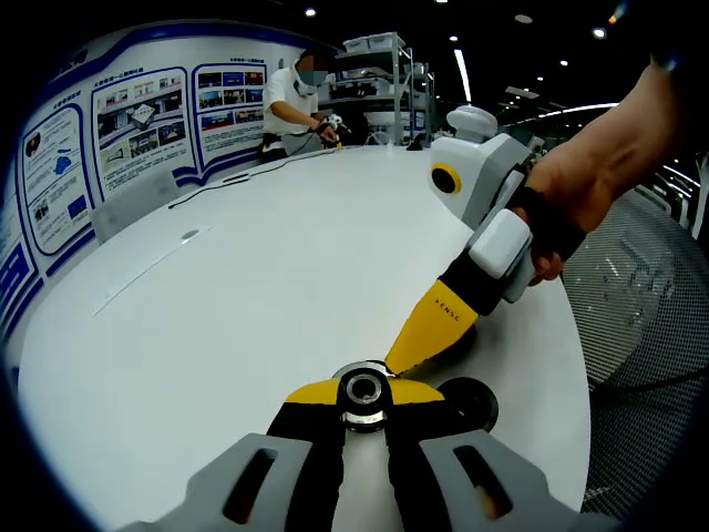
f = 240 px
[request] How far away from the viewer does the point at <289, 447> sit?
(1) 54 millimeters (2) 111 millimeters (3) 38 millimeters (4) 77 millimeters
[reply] (1) 54 millimeters
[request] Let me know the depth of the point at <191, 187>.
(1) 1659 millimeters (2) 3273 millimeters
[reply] (1) 1659 millimeters
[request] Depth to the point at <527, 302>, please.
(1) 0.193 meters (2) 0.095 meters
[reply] (1) 0.193 meters
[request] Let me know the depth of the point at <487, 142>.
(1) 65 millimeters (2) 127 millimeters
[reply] (2) 127 millimeters
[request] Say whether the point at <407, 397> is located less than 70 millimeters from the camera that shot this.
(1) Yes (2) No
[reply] (2) No
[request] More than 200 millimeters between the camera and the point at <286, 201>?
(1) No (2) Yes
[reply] (2) Yes
